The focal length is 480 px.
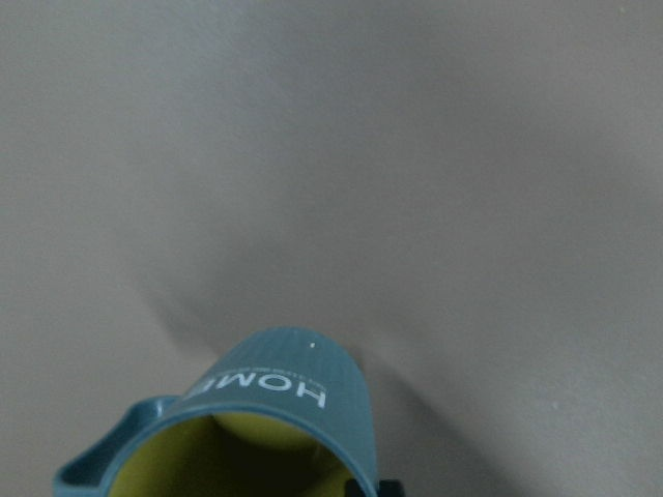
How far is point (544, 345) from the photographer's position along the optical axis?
243mm

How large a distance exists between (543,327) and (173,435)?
0.181 meters

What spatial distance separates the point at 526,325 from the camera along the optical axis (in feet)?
0.802

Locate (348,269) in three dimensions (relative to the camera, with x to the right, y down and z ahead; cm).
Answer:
(0.9, 1.2, 26.1)

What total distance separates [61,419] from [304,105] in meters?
0.250

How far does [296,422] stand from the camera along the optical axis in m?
0.131

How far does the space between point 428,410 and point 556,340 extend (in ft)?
0.249

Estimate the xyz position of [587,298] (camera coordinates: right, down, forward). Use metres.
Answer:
(0.127, 0.026, 0.237)

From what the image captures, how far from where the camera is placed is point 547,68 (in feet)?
0.768

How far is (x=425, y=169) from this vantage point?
0.249m

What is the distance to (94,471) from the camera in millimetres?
167

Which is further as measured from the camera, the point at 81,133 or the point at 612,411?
the point at 81,133

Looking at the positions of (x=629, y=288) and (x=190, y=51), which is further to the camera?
(x=190, y=51)

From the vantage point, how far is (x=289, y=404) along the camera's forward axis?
0.447 ft

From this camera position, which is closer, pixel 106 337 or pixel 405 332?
pixel 405 332

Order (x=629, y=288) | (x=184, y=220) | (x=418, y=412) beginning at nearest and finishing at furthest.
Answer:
(x=629, y=288) → (x=418, y=412) → (x=184, y=220)

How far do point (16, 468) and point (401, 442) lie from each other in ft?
0.844

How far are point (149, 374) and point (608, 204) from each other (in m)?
0.270

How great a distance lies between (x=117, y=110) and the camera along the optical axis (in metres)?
0.283

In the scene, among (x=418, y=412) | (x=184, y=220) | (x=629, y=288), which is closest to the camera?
(x=629, y=288)

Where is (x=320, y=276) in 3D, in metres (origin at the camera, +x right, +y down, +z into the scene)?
(-0.007, 0.017, 0.265)

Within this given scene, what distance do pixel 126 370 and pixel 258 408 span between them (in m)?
0.197

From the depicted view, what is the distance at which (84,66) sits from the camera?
28.6 centimetres
